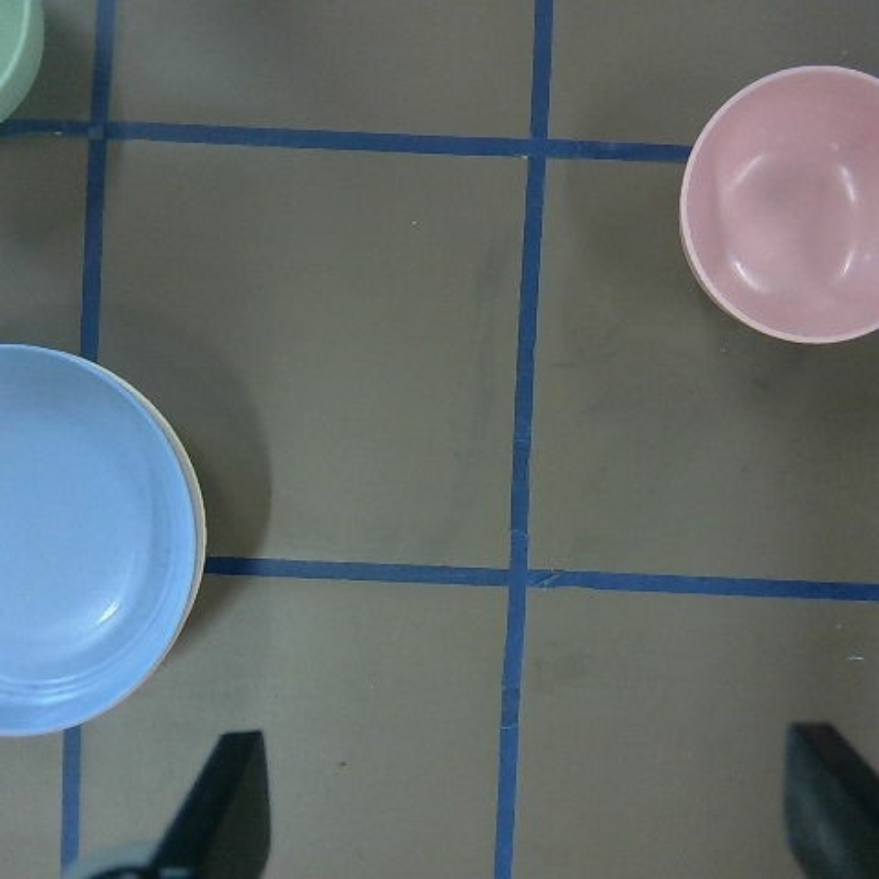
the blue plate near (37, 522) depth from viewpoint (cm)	47
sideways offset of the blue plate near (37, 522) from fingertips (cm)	left by 25
